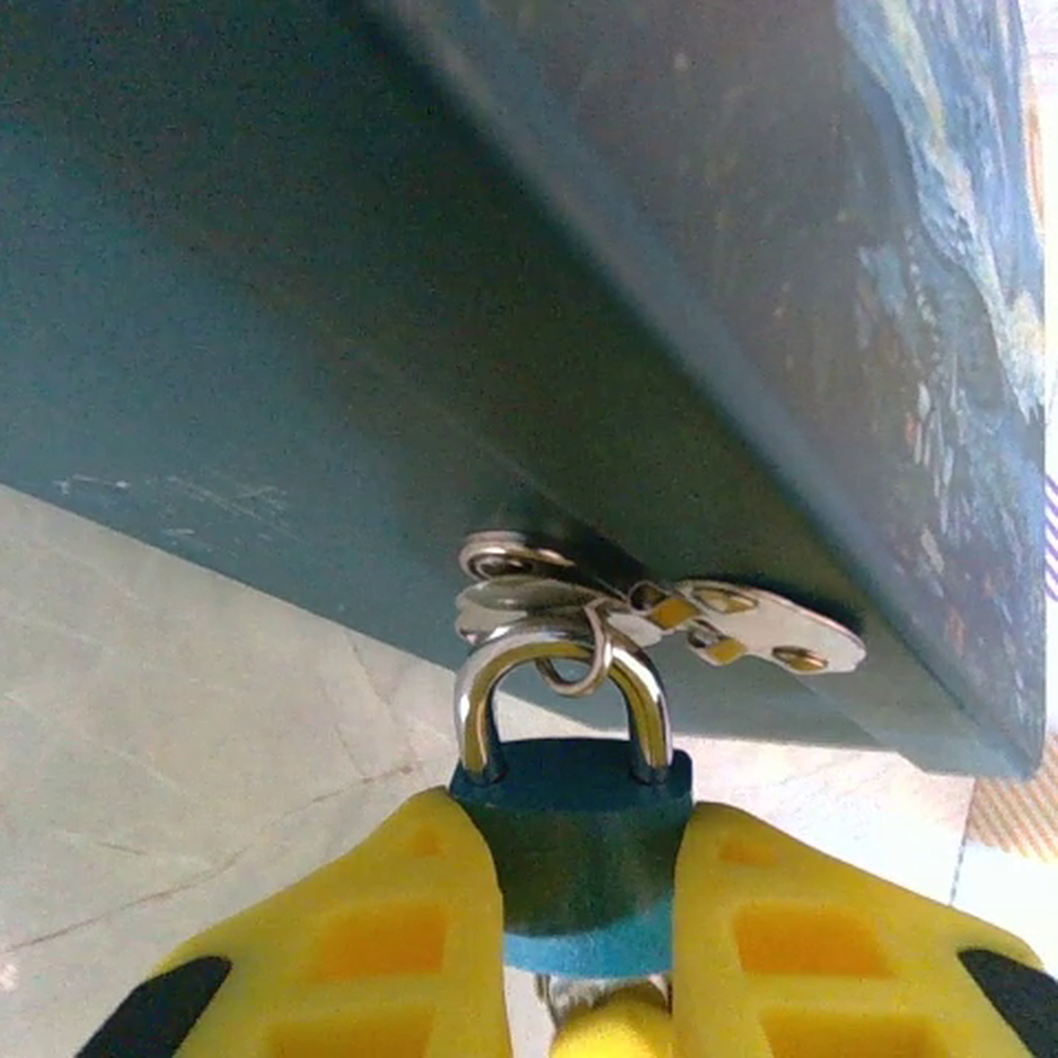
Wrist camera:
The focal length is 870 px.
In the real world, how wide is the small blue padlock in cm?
2.3cm
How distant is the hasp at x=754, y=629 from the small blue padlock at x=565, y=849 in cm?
~2.8cm
